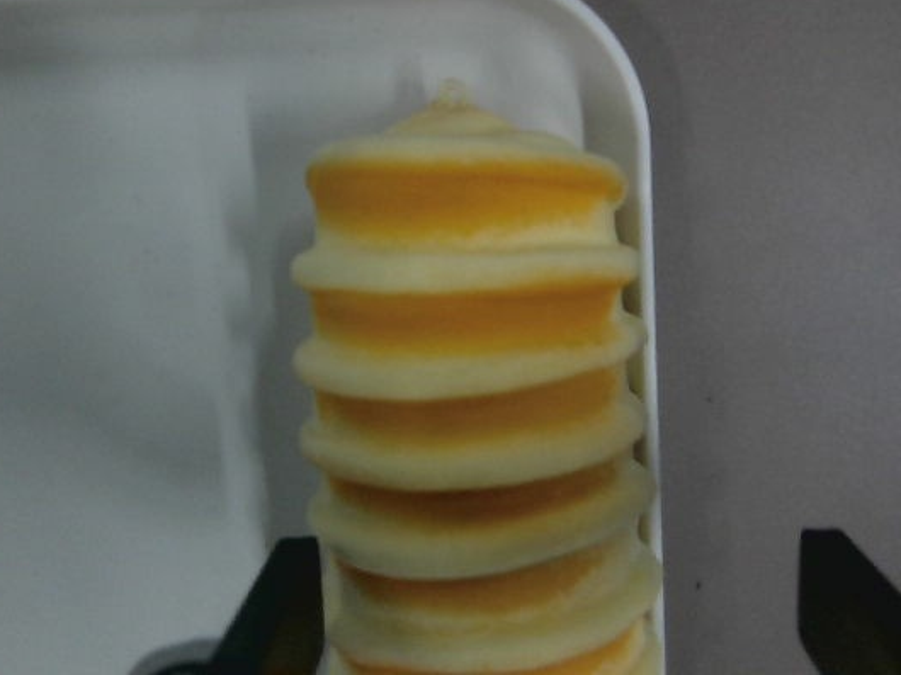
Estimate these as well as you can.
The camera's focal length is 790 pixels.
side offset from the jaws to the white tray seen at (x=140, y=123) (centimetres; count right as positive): -8.4
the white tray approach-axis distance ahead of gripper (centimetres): 0.9
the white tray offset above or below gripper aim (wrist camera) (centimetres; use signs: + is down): -8.6
